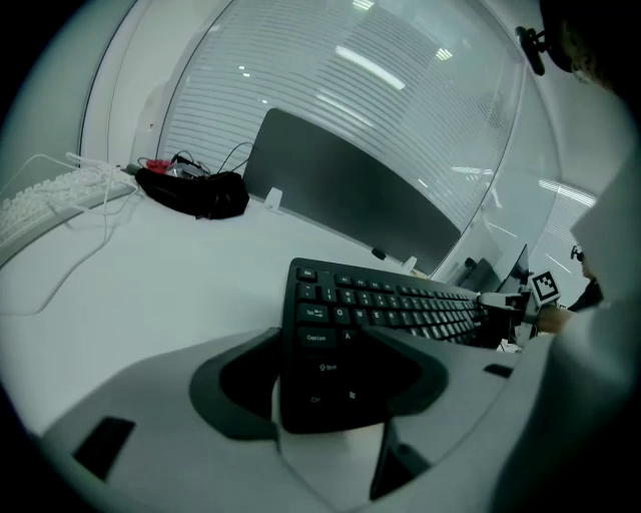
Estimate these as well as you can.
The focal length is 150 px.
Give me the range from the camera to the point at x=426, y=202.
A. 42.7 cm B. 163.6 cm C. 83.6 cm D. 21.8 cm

A. 42.7 cm

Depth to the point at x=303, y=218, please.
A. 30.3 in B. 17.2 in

B. 17.2 in

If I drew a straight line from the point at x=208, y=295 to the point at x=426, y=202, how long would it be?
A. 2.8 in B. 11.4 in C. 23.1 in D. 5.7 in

C. 23.1 in

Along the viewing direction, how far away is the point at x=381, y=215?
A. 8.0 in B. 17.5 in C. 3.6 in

B. 17.5 in

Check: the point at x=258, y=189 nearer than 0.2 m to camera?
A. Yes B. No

B. No

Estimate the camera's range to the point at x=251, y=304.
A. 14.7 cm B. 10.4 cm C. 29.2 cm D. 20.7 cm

A. 14.7 cm

